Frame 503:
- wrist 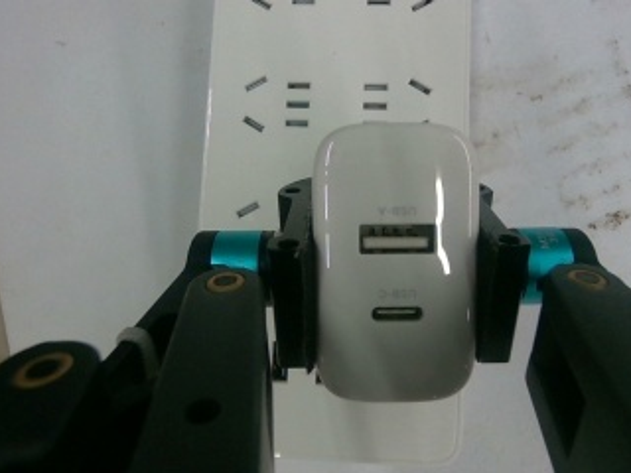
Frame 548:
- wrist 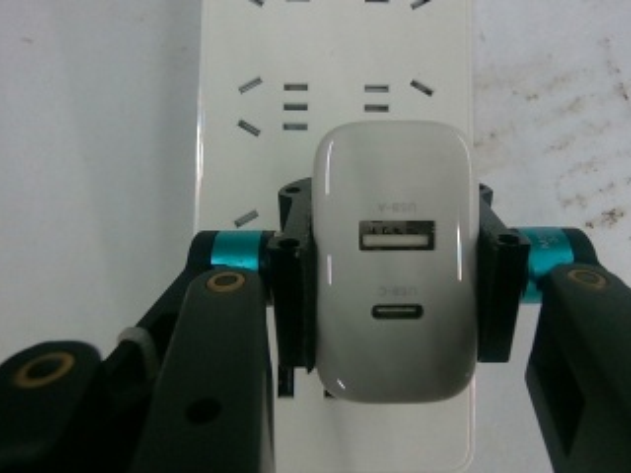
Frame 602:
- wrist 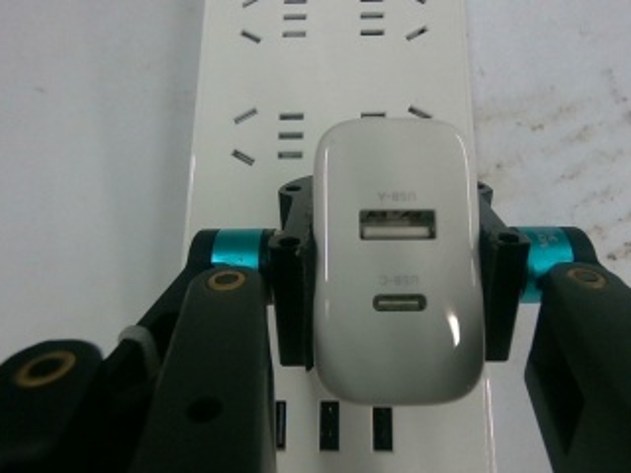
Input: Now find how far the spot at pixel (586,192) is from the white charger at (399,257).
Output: 10.4 centimeters
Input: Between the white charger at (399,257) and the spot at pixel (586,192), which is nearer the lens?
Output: the white charger at (399,257)
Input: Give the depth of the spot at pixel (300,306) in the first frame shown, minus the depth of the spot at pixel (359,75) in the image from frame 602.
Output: -4.7 centimeters
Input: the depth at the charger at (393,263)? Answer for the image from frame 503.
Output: 8.9 centimeters
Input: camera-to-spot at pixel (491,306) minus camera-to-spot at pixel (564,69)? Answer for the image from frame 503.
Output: -7.4 centimeters
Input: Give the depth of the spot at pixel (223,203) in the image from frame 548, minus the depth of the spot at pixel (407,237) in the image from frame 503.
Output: 4.5 centimeters
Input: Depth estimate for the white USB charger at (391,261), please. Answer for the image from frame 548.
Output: 8.9 centimeters
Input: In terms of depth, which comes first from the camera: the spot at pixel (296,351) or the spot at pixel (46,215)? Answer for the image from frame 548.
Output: the spot at pixel (296,351)
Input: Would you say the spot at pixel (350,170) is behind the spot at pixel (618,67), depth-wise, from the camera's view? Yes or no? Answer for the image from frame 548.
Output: no
